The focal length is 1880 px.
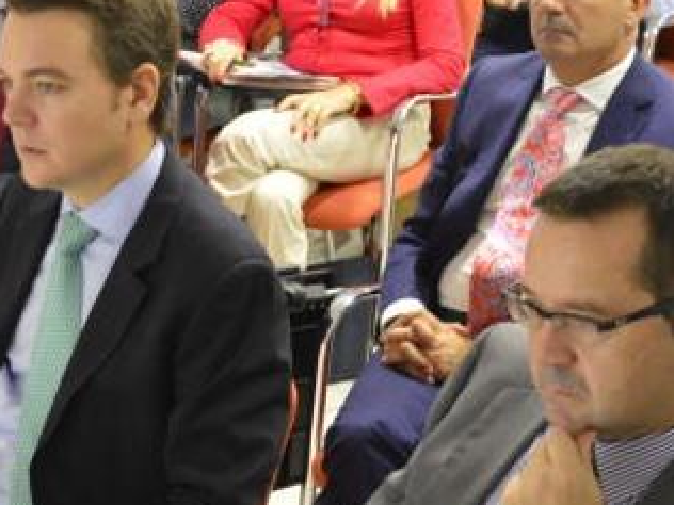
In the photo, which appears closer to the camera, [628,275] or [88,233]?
[628,275]

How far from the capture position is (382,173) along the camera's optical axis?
15.1 feet

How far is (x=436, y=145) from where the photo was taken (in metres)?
4.91

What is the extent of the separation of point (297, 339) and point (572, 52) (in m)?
0.86

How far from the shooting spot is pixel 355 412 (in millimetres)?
3071

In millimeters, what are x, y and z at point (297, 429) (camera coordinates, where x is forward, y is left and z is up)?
(2937, 62, -277)

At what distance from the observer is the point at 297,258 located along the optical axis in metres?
4.58

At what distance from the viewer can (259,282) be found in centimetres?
231

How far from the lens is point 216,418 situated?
228 centimetres

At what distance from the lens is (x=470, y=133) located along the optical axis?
3477mm

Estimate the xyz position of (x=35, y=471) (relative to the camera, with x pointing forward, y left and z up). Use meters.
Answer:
(2.35, 0.38, -0.28)

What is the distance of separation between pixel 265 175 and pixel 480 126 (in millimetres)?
1190

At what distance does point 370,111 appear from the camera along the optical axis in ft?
15.0

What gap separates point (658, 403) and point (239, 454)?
0.62 meters

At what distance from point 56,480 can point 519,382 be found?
0.64m

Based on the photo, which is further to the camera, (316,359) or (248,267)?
(316,359)

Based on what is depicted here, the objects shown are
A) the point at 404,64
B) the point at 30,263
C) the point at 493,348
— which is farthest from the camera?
the point at 404,64

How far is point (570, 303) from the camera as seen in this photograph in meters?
1.87

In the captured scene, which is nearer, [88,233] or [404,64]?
[88,233]

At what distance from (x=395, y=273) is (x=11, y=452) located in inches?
43.9

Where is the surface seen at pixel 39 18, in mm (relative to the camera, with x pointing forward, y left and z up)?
(2435, 386, 304)

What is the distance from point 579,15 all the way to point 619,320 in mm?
1530

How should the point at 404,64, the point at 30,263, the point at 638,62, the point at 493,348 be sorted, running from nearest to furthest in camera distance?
the point at 493,348, the point at 30,263, the point at 638,62, the point at 404,64
